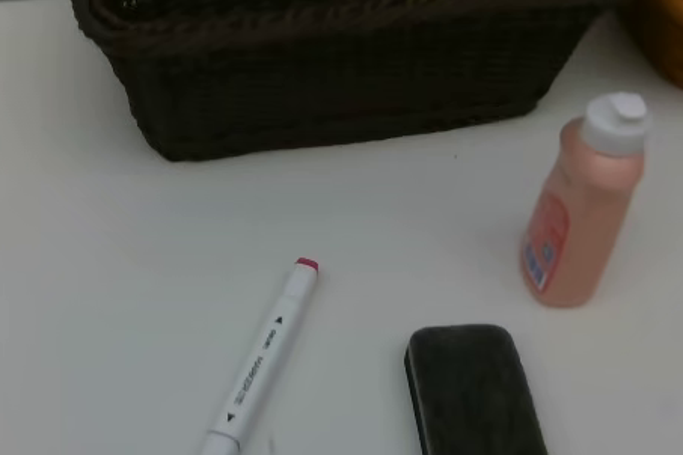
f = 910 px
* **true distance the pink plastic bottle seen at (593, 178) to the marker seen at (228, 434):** 7.6 inches
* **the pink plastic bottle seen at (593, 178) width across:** 1.6 inches
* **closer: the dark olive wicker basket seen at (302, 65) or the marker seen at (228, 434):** the marker
